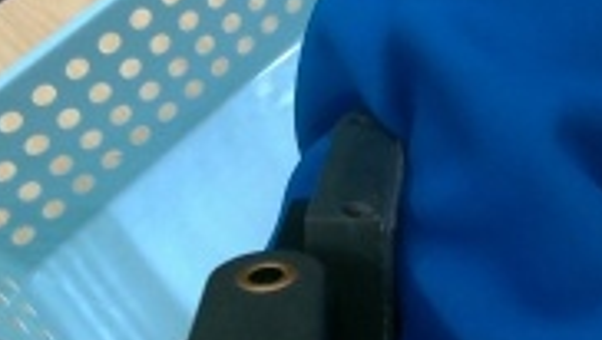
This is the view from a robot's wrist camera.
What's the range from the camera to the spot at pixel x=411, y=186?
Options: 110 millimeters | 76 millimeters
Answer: 76 millimeters
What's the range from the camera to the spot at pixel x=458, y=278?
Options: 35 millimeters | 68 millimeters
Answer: 68 millimeters
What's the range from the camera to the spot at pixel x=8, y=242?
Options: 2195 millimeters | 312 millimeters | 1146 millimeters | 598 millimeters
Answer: 312 millimeters
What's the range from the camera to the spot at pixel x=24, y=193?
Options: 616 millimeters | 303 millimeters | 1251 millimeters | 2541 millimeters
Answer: 303 millimeters
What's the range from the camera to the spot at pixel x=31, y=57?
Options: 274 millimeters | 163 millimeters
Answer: 274 millimeters
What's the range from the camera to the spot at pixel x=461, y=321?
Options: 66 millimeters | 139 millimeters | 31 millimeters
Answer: 66 millimeters
